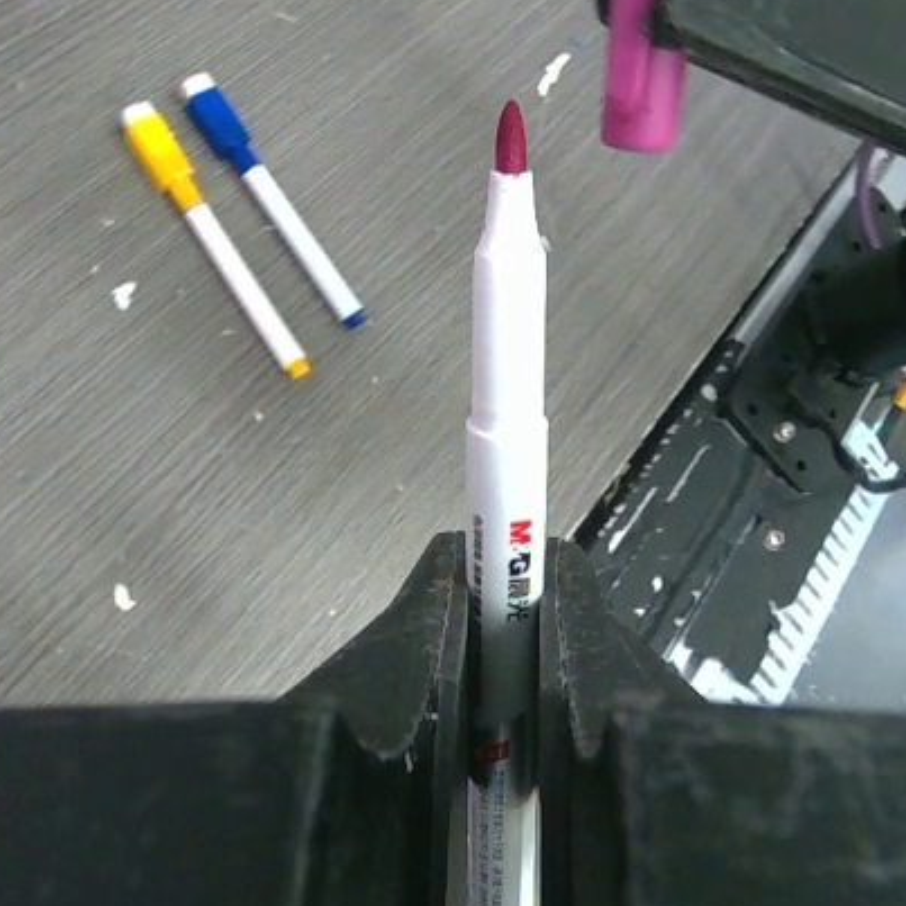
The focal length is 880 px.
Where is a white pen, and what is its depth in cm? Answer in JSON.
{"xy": [207, 104], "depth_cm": 32.8}
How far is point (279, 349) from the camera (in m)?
0.329
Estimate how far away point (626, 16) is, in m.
0.113
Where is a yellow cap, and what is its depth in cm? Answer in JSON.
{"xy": [153, 142], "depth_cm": 31.5}
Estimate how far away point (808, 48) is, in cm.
11.5
